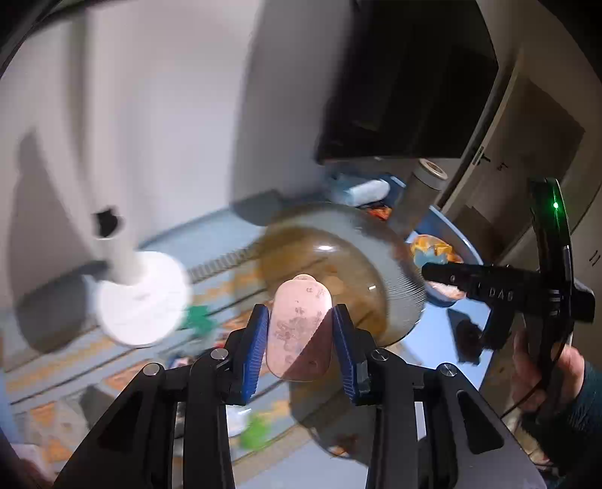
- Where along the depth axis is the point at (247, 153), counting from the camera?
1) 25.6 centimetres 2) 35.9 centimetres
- 2
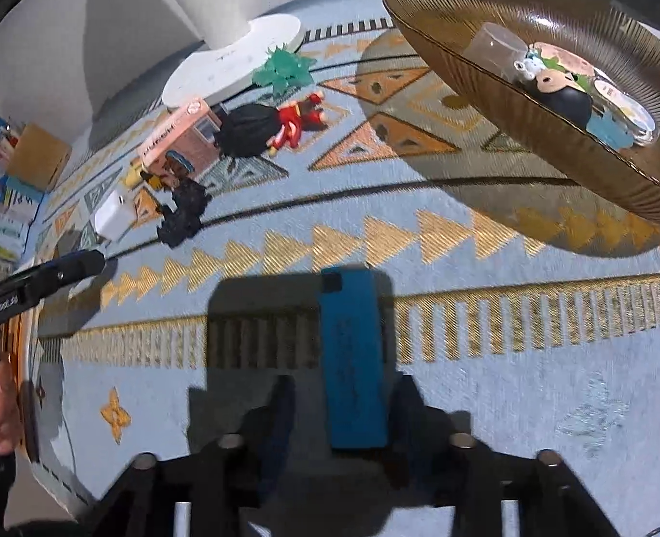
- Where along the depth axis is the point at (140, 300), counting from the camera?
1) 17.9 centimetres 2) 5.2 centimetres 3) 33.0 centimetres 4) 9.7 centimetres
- 1
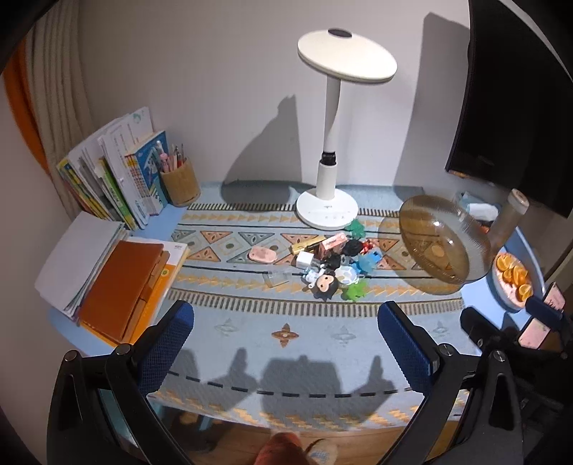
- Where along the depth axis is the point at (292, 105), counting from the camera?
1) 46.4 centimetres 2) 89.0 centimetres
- 1
